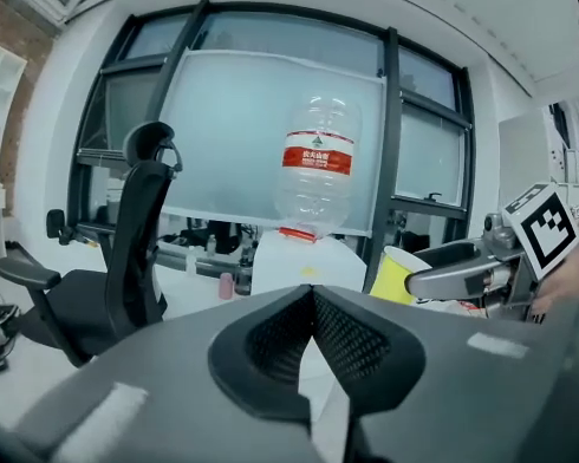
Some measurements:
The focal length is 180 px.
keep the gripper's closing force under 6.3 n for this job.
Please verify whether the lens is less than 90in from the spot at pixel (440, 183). yes
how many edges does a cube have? 12
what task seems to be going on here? another gripper with a marker on it seems to be handling a yellow cup-like container.
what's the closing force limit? 6.3 n
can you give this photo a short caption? wrist view of an office with a water dispenser
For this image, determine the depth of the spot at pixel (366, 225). 46.1in
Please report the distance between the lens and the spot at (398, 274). 7.1in
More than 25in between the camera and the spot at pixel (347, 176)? no
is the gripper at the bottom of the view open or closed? looks mostly closed
